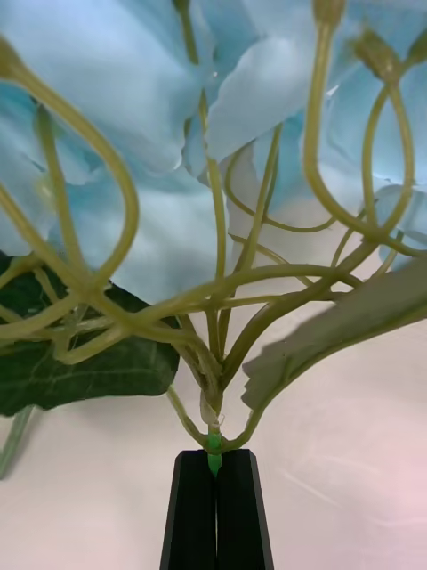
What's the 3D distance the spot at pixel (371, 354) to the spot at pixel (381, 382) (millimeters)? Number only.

14

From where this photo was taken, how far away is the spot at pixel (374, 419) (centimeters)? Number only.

15.7

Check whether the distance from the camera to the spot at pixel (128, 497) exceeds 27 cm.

nope

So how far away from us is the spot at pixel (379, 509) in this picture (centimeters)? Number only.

16.6

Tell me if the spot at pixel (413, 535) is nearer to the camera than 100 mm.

nope

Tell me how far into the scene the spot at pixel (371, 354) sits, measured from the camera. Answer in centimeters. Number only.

15.1

